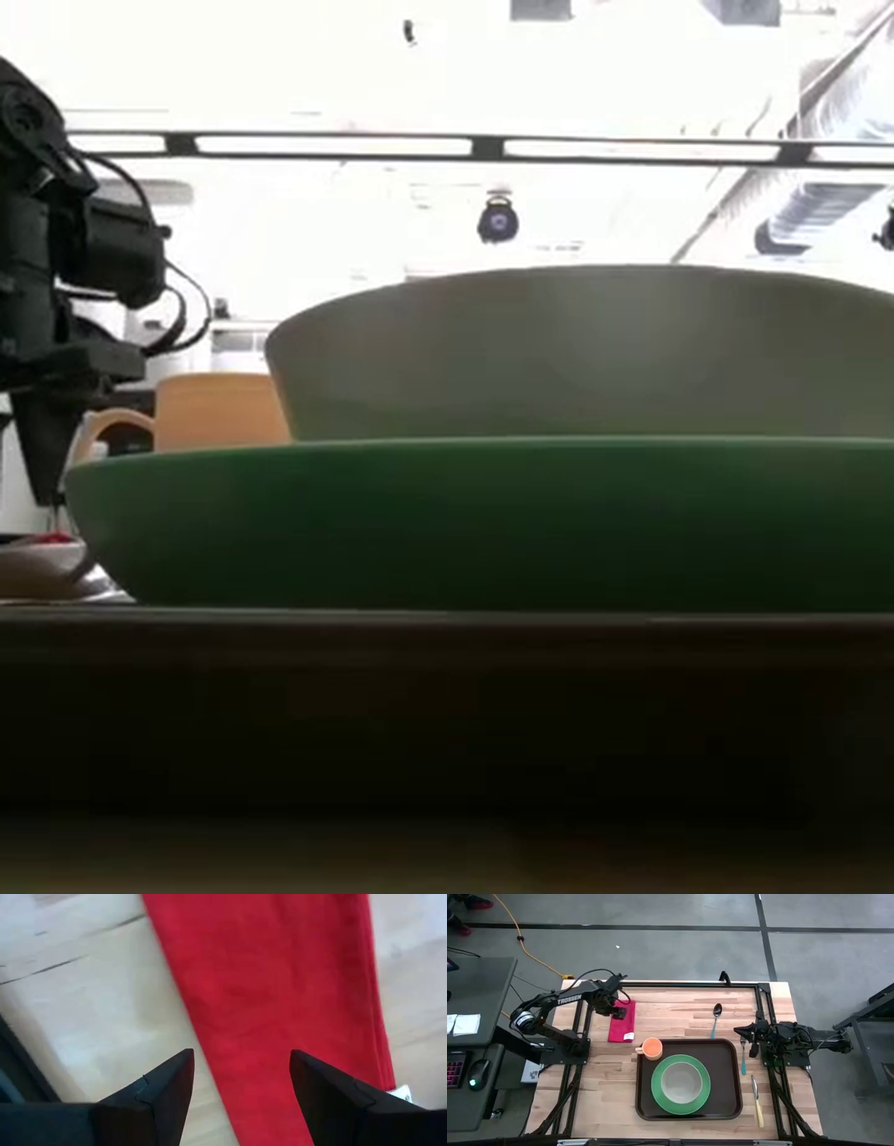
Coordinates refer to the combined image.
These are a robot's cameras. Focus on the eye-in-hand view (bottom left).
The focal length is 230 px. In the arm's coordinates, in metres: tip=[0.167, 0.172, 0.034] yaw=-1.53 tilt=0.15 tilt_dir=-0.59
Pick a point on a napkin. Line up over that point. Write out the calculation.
Napkin: pixel (279, 999)
Going straight down, the gripper lands at: (236, 1040)
Gap right in the image ≈ 0.025 m
Gap up in the image ≈ 0.026 m
Image right, in the arm's axes = (cos(yaw), sin(yaw)) = (cos(-1.53), sin(-1.53)) = (0.041, -0.999)
Image up, in the arm's axes = (-sin(yaw), cos(yaw)) = (0.999, 0.041)
Move = gap right × image right + gap up × image up = 0.025 × (0.041, -0.999) + 0.026 × (0.999, 0.041) = (0.027, -0.024) m
New position = tip + move = (0.167, 0.172) + (0.027, -0.024) = (0.194, 0.148) m
Length of the move = √(0.027² + (-0.024)²) = 0.036 m
Lined up to begin with (within 0.02 m)? 0.036 ≥ 0.02, so no
